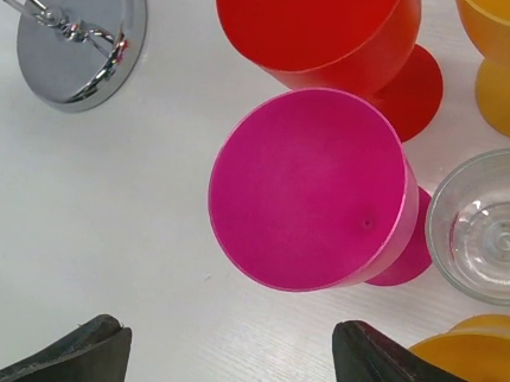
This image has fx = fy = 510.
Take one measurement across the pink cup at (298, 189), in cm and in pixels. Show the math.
Actual size ≈ 8.5 cm
Edges: (209, 196), (415, 182)
Size in pixels = √((415 − 209)² + (196 − 182)²) = 206 px
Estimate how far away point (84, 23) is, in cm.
46.1
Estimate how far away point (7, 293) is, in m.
0.523
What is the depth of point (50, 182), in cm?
50.0
